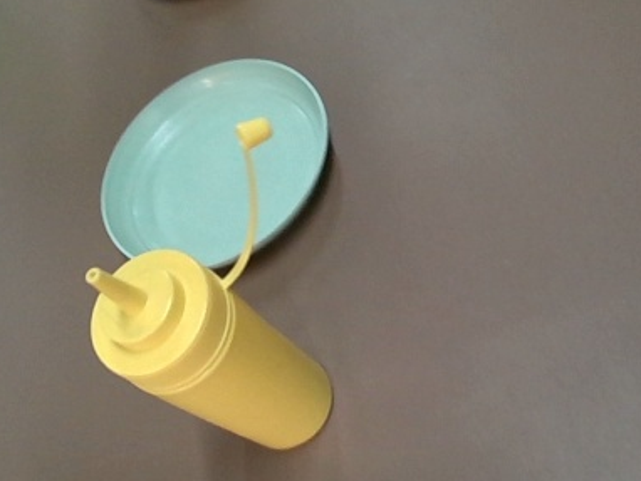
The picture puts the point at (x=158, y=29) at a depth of 66.8 centimetres.
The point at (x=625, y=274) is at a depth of 38.5 centimetres.
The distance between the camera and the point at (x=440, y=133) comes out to 48.4 centimetres.
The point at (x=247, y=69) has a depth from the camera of 55.9 centimetres.
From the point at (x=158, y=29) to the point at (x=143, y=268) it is 44.6 centimetres.
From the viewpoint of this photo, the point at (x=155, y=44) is 65.7 centimetres away.
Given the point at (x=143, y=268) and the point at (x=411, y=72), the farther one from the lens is the point at (x=411, y=72).
